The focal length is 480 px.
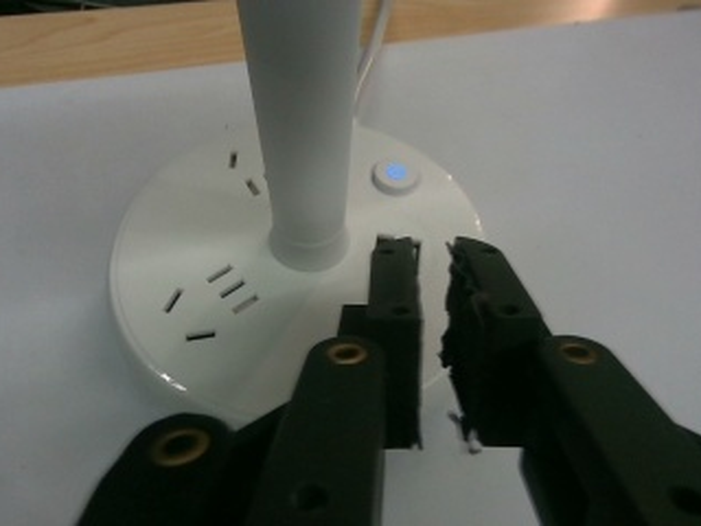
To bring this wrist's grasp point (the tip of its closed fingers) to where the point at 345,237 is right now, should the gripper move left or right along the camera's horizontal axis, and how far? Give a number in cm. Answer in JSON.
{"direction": "left", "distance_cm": 2.0}

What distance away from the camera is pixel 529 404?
0.07 metres

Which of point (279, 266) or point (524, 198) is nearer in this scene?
point (279, 266)

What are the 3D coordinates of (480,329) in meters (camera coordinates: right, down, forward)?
(0.021, 0.011, 0.077)

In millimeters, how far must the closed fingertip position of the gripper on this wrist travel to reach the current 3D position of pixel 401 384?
38

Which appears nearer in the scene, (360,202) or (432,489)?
(432,489)

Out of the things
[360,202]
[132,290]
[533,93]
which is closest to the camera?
[132,290]

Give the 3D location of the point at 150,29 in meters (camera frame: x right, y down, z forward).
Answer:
(-0.114, -0.134, 0.281)

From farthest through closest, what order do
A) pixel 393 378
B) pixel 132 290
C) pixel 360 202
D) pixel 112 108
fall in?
1. pixel 112 108
2. pixel 360 202
3. pixel 132 290
4. pixel 393 378

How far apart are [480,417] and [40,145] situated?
8.25 inches

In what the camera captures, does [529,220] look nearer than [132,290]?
No

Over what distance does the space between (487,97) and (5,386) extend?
231mm

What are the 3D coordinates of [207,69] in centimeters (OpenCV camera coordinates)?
(-7.0, -9.5, 23.8)

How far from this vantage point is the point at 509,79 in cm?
25.0

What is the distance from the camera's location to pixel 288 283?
138 millimetres

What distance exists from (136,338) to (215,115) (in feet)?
0.42

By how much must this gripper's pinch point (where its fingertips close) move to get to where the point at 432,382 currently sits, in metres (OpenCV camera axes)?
(0.002, 0.022, 0.004)

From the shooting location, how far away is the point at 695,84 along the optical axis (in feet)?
0.85

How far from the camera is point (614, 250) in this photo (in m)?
0.19

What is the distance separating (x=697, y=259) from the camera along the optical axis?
190mm

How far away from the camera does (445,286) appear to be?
0.14 metres

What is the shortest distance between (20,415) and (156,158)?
4.19 inches

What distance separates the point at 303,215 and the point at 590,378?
0.266ft

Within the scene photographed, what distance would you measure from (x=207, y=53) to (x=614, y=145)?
0.22 meters

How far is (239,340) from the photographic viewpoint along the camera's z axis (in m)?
0.13

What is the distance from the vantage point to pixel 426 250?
148mm

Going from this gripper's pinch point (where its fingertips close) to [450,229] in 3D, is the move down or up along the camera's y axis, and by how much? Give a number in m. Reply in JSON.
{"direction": "up", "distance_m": 0.019}
